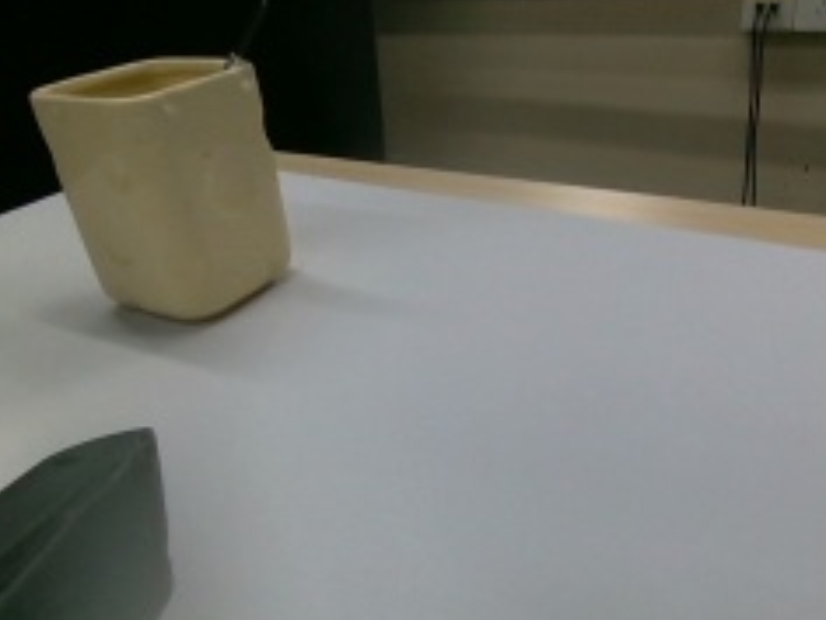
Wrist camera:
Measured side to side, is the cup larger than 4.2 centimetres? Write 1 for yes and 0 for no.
1

